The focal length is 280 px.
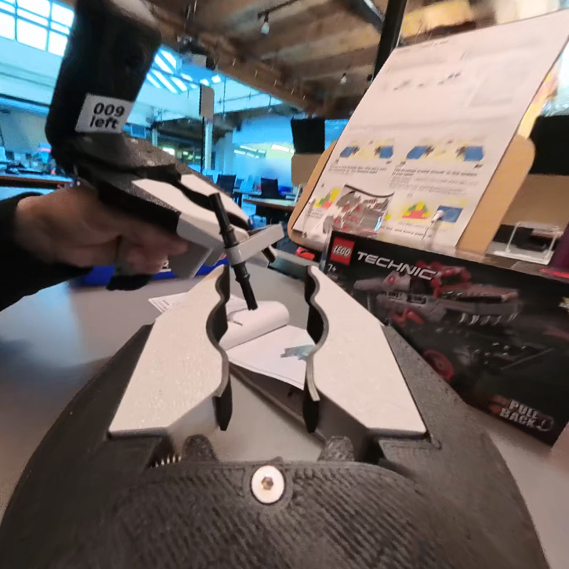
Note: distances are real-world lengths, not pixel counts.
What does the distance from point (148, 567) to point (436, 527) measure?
45 mm

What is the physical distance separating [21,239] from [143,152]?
12.5cm

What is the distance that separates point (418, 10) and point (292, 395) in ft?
17.34

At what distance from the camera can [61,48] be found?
164.14 inches

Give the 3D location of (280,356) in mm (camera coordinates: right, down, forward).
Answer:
(-5, 77, 287)

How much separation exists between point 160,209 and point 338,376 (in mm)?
148

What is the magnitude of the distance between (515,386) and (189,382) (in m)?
0.31

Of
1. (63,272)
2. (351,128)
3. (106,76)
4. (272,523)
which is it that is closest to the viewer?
(272,523)

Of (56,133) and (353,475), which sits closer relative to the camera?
(353,475)

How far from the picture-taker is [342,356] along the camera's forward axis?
0.267 feet

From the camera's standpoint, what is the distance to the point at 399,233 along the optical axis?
1.445ft

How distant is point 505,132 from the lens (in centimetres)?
40.8

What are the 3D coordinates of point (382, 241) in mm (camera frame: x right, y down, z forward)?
(111, -48, 326)

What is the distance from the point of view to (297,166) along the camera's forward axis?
2.18 meters

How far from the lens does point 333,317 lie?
9.6 cm

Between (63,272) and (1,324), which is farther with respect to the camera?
(1,324)

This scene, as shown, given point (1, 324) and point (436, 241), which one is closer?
point (1, 324)

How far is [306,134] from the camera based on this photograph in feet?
6.56

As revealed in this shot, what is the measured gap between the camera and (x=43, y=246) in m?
0.22

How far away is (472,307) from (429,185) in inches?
9.64

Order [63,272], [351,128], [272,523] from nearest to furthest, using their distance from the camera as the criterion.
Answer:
1. [272,523]
2. [63,272]
3. [351,128]

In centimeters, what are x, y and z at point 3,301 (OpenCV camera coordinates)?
(-27.2, 1.7, 25.0)

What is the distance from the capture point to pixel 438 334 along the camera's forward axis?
29.9 cm
